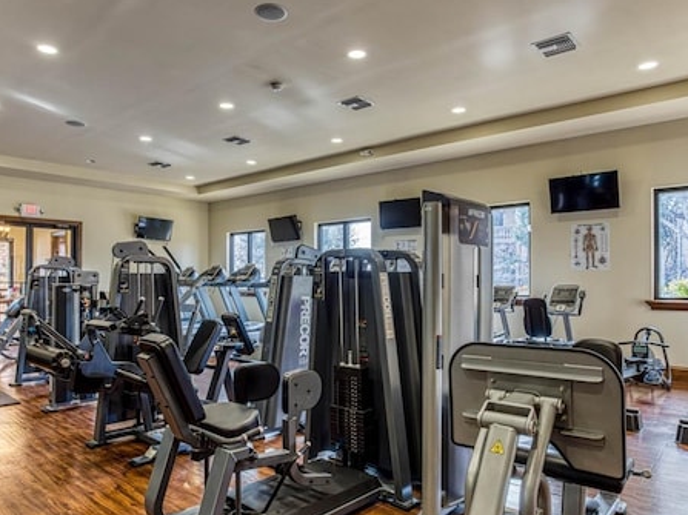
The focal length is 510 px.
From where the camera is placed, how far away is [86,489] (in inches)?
124

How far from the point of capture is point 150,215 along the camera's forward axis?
10940 millimetres

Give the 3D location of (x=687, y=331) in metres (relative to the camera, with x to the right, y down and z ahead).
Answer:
(3.98, 0.86, 6.03)

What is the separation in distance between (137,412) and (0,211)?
6.77 meters

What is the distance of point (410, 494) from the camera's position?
3.00 meters

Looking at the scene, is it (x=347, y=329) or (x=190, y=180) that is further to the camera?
(x=190, y=180)

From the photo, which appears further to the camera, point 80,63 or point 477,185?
point 477,185

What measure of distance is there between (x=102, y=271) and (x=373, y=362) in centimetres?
870

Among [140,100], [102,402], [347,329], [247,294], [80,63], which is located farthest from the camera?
[247,294]

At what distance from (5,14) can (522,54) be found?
4.23 m

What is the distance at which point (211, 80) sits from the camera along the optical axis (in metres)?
5.20

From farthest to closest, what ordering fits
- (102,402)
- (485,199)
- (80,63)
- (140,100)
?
(485,199)
(140,100)
(80,63)
(102,402)

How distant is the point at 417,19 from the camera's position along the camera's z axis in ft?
13.1

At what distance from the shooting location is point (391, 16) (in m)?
3.93

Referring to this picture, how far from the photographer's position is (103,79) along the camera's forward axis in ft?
16.9

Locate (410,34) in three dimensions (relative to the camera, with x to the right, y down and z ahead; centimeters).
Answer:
(54, -182, 423)

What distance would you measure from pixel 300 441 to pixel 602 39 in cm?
412

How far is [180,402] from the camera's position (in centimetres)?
229

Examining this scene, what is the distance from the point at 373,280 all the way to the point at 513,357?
1.40 meters

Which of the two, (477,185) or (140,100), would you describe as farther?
(477,185)

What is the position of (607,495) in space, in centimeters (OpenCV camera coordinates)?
(144, 131, 282)

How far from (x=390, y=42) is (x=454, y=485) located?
11.3ft

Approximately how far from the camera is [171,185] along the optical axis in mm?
10555
